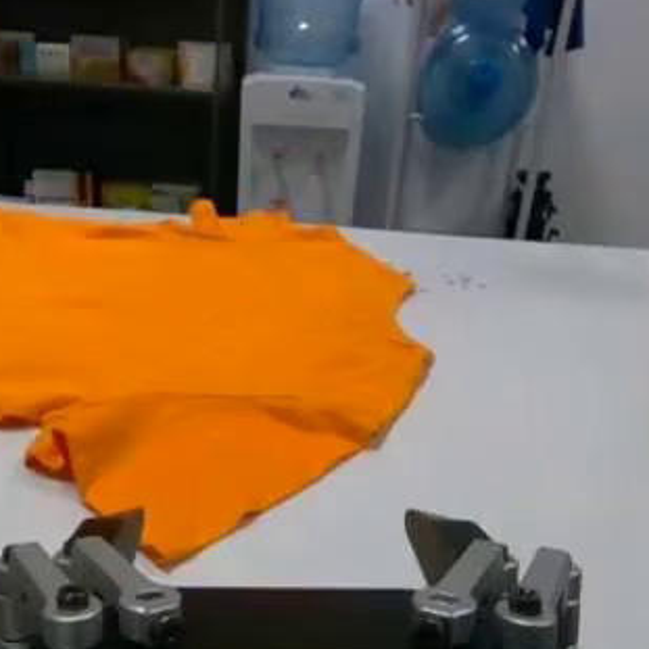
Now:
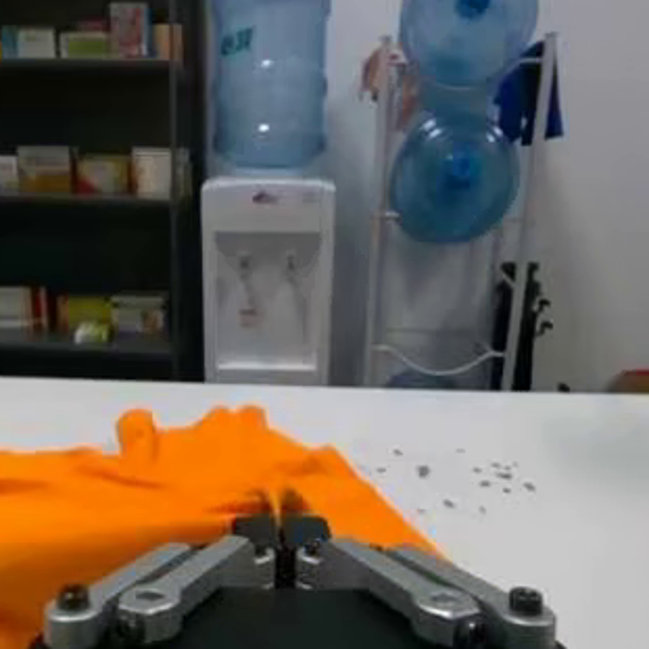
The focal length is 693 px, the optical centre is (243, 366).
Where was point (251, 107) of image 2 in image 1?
[292, 6]
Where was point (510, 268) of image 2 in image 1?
[522, 174]
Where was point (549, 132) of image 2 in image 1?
[571, 43]
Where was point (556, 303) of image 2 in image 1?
[562, 211]
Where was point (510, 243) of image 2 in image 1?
[525, 153]
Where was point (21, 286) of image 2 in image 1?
[70, 170]
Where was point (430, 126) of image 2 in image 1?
[459, 31]
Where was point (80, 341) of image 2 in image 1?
hidden
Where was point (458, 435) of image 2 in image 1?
[437, 258]
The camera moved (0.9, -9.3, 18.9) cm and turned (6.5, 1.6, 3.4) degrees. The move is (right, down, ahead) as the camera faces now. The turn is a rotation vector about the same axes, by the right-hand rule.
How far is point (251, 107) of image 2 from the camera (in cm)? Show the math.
Same point in image 1: (292, 6)
Lens distortion: small
With the camera's turn undone = (292, 6) rotated by (-6.5, -1.6, -3.4) degrees = (253, 99)
Shift in y = 99 − 107 = -8 px, too small to triangulate
Estimated depth ≈ 151.0 cm
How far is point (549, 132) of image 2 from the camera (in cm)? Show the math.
Same point in image 1: (571, 43)
Lens distortion: small
With the camera's turn undone = (571, 43) rotated by (-6.5, -1.6, -3.4) degrees = (517, 121)
Shift in x = 517 − 549 = -32 px
Pixels from centre = 517 − 243 = 274 px
Depth = (focal length × move right − pixels from centre × move ahead) ÷ shift = (693 × 0.9 − 274 × 18.9) ÷ (-32) = (623.7 − 5178.6) ÷ (-32) = -4554.9 ÷ (-32) = 142.3 cm
